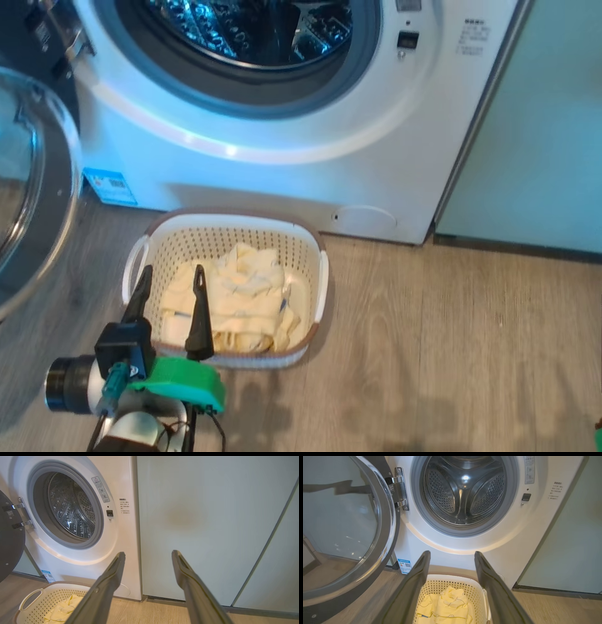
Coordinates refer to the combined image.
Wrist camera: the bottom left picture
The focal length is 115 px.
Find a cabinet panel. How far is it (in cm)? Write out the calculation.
Location: (198, 526)
Edge pixels: (140, 531), (272, 531)
Size in the image = 272 - 140 = 132 px
Real size ≈ 40.6 cm
Depth = focal length · real size / size in the image = 115 · 40.6 / 132 = 35.4 cm
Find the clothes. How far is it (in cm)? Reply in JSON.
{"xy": [63, 607], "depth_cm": 46.2}
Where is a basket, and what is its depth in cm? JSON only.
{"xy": [35, 596], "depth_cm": 47.7}
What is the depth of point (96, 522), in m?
0.425
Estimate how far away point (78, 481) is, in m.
0.360
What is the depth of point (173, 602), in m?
0.579
